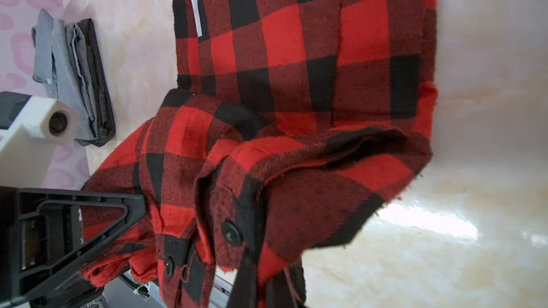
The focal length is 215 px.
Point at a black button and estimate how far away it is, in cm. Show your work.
Pixel: (231, 232)
Endpoints: (222, 223), (241, 245)
Apparent size = √((241 − 222)² + (245 − 223)²) = 29 px
Physical size ≈ 1.2 cm
Distance from the camera = focal length × physical size ÷ apparent size = 215 × 1.2 ÷ 29 = 8.9 cm
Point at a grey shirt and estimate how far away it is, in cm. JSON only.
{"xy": [66, 76], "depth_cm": 39.6}
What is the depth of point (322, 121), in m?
0.161
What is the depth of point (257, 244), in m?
0.082
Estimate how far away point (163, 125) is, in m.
0.162
